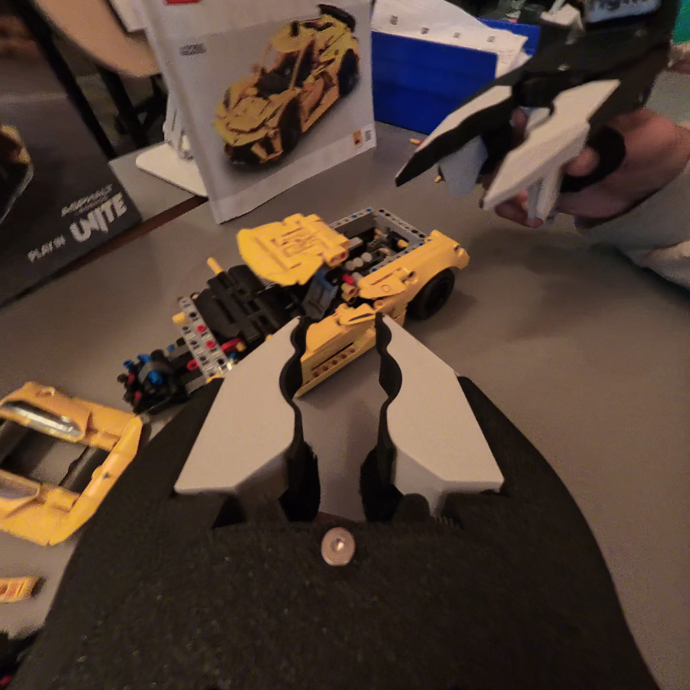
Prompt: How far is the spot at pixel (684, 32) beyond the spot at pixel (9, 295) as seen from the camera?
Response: 0.556 meters.

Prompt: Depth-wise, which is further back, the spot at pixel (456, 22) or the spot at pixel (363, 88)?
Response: The spot at pixel (456, 22).

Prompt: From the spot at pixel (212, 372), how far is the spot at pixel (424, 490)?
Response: 0.151 meters.

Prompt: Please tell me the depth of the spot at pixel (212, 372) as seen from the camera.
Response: 0.178 meters.

